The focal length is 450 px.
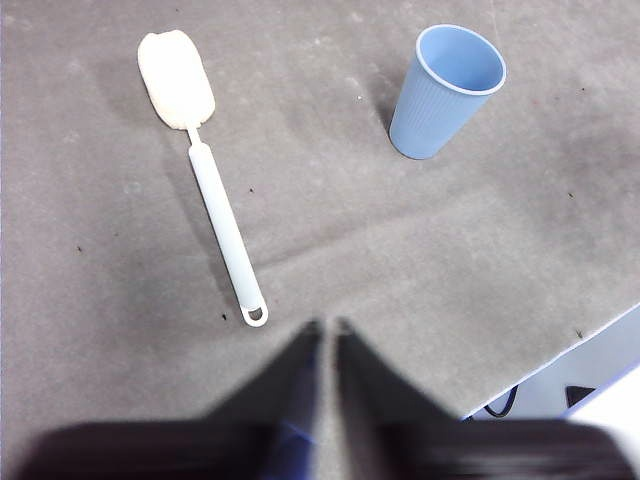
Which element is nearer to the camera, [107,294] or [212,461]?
[212,461]

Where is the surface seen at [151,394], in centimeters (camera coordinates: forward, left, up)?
(31.9, 12.3, -10.8)

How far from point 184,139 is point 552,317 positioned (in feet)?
1.243

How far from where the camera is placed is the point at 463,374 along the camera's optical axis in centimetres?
37.7

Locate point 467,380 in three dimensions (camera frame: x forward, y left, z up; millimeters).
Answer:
(376, -115, -115)

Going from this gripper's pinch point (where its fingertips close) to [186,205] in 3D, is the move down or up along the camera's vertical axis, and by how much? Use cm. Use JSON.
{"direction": "up", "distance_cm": 6.0}

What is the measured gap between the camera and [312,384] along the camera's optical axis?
105 mm

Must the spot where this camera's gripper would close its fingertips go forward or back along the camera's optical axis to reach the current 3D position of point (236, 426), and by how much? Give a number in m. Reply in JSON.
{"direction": "back", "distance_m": 0.066}

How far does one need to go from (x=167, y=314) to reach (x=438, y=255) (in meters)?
0.242

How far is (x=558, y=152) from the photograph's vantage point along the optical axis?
525 mm

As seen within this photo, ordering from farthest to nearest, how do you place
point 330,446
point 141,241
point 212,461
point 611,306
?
point 611,306
point 141,241
point 330,446
point 212,461

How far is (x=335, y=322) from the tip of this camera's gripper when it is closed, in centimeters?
25.2

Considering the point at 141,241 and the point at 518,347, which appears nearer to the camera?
the point at 141,241

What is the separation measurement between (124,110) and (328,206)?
210mm

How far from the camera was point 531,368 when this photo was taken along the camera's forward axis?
394mm

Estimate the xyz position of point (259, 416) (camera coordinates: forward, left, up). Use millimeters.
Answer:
(80, 12, -31)

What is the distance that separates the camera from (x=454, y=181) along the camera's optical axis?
0.470m

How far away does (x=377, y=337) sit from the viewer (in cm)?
37.4

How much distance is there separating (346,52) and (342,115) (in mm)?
99

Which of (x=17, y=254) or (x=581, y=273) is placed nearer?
(x=17, y=254)

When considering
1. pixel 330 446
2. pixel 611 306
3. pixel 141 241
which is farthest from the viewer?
pixel 611 306

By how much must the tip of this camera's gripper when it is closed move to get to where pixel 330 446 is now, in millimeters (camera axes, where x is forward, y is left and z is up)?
(207, -1, -119)

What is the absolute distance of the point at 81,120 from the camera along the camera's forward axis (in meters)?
0.410

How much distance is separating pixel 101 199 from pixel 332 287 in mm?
206

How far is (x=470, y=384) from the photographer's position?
1.229ft

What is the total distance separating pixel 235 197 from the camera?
0.408m

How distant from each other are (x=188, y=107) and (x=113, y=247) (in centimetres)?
13.8
